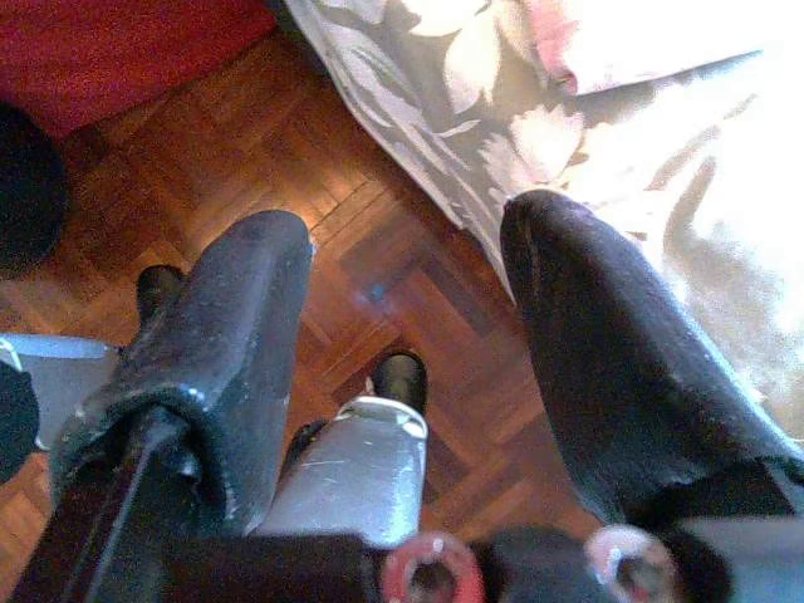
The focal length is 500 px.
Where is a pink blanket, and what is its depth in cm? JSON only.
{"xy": [596, 44], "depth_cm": 20.8}
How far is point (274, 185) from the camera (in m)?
0.660
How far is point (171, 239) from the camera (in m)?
0.672
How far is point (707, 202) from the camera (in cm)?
23.5
